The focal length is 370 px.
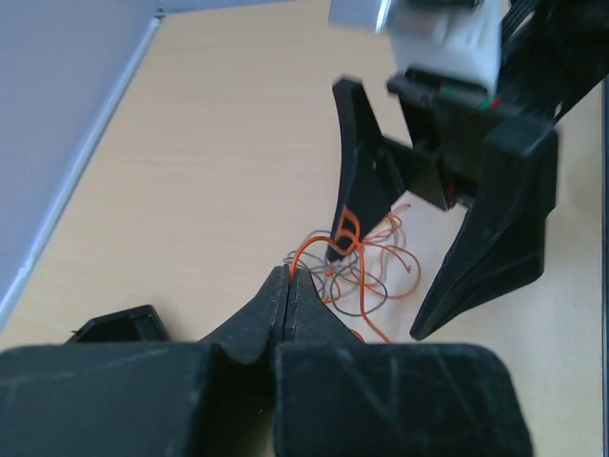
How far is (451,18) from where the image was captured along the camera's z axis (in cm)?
15.7

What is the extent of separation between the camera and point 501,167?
0.15m

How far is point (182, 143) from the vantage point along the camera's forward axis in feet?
1.85

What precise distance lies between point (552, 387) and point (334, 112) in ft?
1.28

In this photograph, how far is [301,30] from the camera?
1.921ft

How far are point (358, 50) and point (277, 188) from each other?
240 millimetres

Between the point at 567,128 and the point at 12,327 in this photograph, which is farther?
the point at 12,327

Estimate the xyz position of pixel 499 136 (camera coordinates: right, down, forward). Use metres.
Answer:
(0.078, -0.039, 0.149)

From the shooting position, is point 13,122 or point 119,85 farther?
point 119,85

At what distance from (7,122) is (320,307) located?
0.62 m

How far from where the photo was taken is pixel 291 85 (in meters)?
0.55

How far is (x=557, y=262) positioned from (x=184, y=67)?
0.62m

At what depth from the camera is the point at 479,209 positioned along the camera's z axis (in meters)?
0.17

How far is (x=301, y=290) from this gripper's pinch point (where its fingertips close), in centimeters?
3.6

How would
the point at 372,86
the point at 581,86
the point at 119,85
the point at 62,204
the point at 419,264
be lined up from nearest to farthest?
the point at 581,86 < the point at 419,264 < the point at 372,86 < the point at 62,204 < the point at 119,85

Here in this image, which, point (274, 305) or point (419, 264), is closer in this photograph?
point (274, 305)

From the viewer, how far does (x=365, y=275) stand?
1.307ft

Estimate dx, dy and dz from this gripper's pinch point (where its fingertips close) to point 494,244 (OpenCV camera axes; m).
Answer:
(0.095, -0.011, 0.028)

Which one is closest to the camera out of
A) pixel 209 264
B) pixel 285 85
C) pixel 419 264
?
pixel 419 264

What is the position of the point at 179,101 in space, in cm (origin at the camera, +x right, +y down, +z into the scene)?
(-20.9, -21.6, 60.5)

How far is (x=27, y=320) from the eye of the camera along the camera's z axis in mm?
515

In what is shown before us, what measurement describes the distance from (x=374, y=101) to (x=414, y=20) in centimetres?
35.1

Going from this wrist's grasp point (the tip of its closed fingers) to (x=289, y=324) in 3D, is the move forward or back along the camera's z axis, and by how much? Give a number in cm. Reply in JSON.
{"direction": "back", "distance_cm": 6.1}

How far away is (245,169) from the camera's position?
1.664 ft

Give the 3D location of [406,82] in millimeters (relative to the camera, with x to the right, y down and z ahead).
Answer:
(53, -81, 197)

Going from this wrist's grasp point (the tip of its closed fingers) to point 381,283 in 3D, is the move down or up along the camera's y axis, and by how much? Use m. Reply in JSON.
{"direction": "down", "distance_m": 0.036}

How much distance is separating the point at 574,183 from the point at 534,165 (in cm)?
29.5
